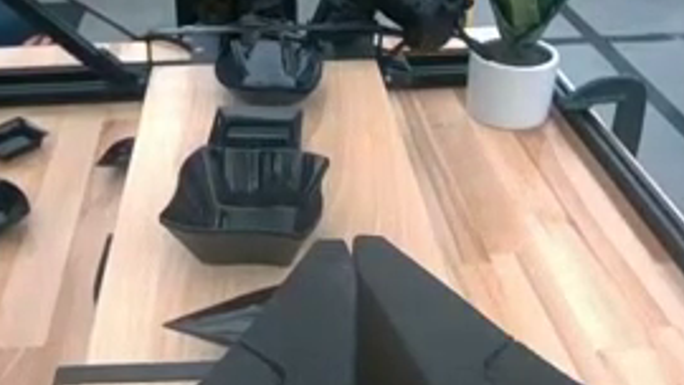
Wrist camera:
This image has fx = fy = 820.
* **the point at <272, 282> vs the point at <454, 216> farther:** the point at <454, 216>
* **farther from viewpoint the point at <34, 290> vs the point at <239, 282>:** the point at <34, 290>
* **nearer of the point at <216, 191> and the point at <578, 59>:** the point at <216, 191>
* **Euclidean the point at <578, 59>–the point at <454, 216>:** 2.514 meters
